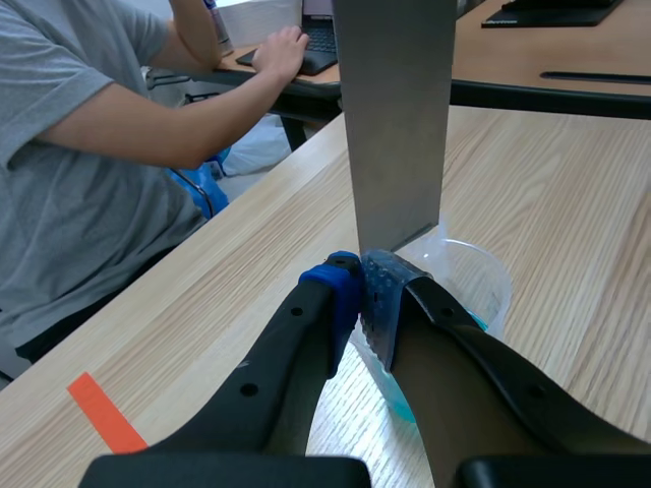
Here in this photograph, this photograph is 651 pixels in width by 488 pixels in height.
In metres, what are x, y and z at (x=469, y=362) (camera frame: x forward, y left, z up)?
(0.075, -0.026, -0.021)

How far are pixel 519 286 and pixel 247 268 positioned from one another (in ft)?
0.818

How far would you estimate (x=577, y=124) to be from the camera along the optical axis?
44.5 cm

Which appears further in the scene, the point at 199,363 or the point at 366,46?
the point at 199,363

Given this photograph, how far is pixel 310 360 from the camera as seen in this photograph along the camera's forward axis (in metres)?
0.088

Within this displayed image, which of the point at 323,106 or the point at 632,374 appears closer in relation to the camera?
the point at 632,374

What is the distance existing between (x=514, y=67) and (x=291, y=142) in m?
0.906

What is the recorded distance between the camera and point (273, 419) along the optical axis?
0.205ft

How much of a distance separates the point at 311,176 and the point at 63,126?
321 millimetres

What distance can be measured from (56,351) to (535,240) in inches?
18.00

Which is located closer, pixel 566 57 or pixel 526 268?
pixel 526 268

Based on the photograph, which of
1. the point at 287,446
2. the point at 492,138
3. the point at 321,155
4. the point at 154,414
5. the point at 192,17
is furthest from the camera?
the point at 192,17

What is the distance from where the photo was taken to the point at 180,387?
0.319 meters

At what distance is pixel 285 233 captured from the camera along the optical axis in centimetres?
43.3

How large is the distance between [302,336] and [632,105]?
0.544 meters

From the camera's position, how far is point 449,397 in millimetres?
83

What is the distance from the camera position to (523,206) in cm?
37.1

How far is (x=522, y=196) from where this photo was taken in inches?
15.02

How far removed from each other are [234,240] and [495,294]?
30.4 cm

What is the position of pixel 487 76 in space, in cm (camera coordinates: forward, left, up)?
(58.2, -23.2, 25.7)

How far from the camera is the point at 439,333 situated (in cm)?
8.5

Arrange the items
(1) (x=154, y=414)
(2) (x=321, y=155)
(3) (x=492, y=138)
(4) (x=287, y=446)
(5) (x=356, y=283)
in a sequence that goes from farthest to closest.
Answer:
(2) (x=321, y=155) → (3) (x=492, y=138) → (1) (x=154, y=414) → (5) (x=356, y=283) → (4) (x=287, y=446)

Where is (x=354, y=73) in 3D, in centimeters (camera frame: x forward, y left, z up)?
(12.2, -0.8, 5.4)
